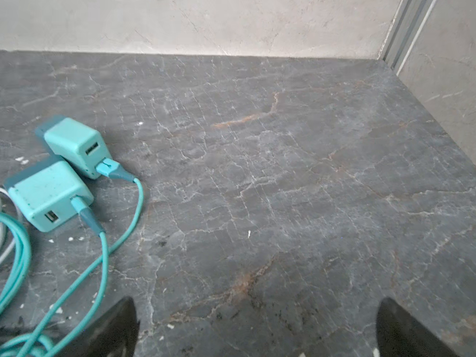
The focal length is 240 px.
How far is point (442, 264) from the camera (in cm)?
19.6
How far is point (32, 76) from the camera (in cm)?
31.8
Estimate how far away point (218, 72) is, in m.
0.358
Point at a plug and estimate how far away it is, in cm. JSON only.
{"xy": [43, 188], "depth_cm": 18.2}
